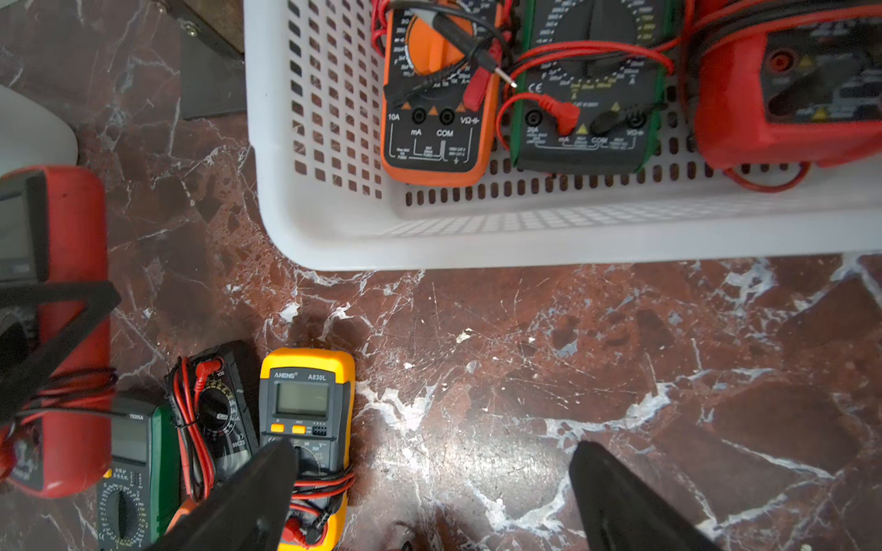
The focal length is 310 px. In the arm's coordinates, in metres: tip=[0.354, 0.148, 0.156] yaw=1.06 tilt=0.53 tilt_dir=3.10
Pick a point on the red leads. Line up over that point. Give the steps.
Red leads: pixel (77, 402)
Going straight down, the gripper lands at: (481, 348)
Error right in the image ≈ -0.234 m
Error up in the image ≈ -0.022 m
Image right, in the arm's axes = (cos(yaw), sin(yaw)) = (cos(1.06), sin(1.06)) = (0.489, 0.872)
Image up, in the arm's axes = (-sin(yaw), cos(yaw)) = (-0.872, 0.489)
Move = error right × image right + error up × image up = -0.234 × (0.489, 0.872) + (-0.022) × (-0.872, 0.489) = (-0.095, -0.215) m
New position = tip + move = (0.354, 0.148) + (-0.095, -0.215) = (0.259, -0.067) m
Distance to move = √((-0.095)² + (-0.215)²) = 0.235 m
Lined up already (within 0.02 m)? 0.235 ≥ 0.02, so no
